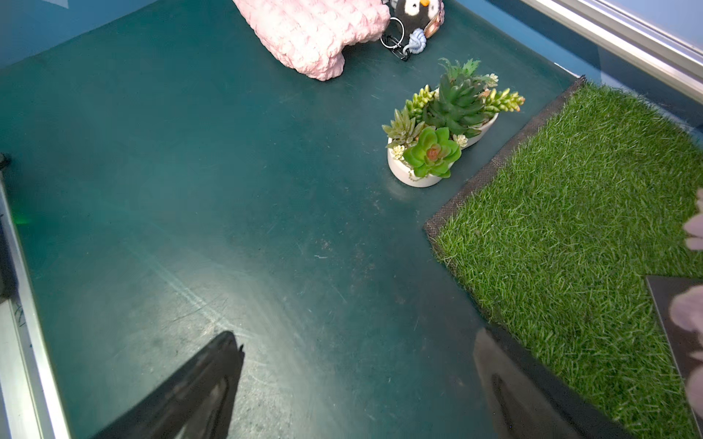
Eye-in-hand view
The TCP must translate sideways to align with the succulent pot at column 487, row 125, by 15.7 centimeters right.
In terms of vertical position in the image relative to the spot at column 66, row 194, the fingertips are further down.
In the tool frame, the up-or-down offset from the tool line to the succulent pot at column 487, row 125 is 4.0 centimeters up.
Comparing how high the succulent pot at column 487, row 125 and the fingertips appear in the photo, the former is higher.
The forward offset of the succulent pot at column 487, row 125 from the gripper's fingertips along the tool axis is 24.7 centimeters.
